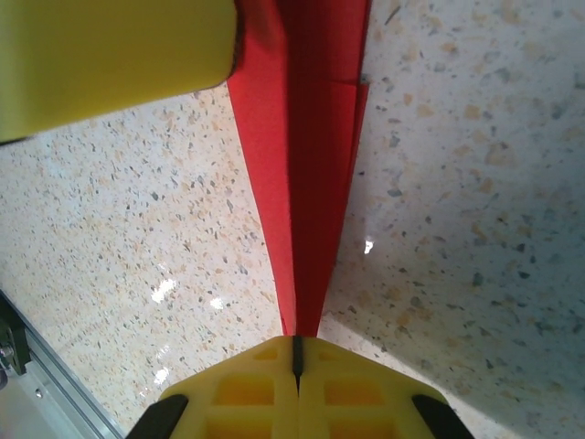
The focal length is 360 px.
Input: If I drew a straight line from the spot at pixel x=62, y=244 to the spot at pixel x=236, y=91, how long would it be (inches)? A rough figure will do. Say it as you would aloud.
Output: Seven inches
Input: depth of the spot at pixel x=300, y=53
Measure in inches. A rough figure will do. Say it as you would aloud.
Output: Three inches
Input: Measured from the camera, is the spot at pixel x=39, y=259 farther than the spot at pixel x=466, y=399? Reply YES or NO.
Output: YES
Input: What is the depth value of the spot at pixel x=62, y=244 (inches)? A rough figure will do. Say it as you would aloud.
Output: Eight inches
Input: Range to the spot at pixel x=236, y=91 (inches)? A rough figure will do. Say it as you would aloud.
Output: Four inches
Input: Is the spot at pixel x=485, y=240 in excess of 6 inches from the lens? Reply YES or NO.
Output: NO
